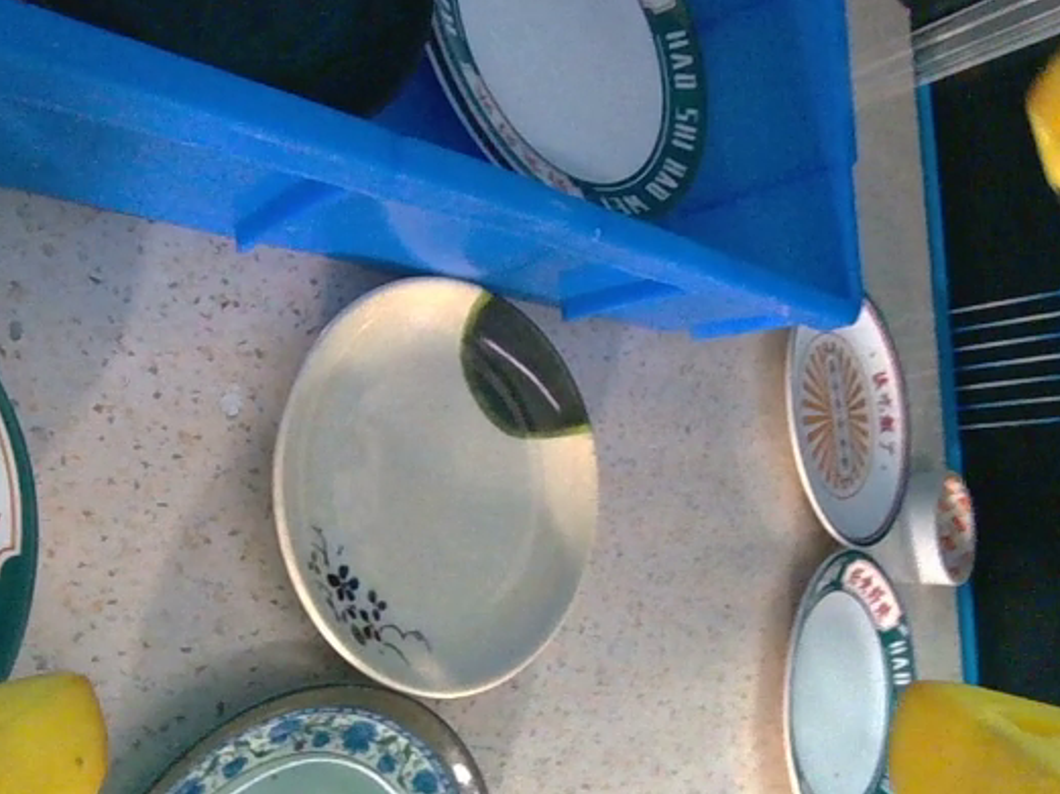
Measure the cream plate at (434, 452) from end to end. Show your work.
Real span ~ 14.8 cm
Edges: (435, 279), (435, 695)
Span in pixels = 695 - 279 = 416 px
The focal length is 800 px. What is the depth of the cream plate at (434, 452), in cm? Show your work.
Distance = focal length * real span / span in pixels = 800 * 14.8 / 416 = 28.5 cm
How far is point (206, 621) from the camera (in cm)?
24.1
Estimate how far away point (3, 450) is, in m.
0.19
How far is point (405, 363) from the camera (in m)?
0.30
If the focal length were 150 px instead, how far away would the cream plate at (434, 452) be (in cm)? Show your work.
Distance = focal length * real span / span in pixels = 150 * 14.8 / 416 = 5.3 cm
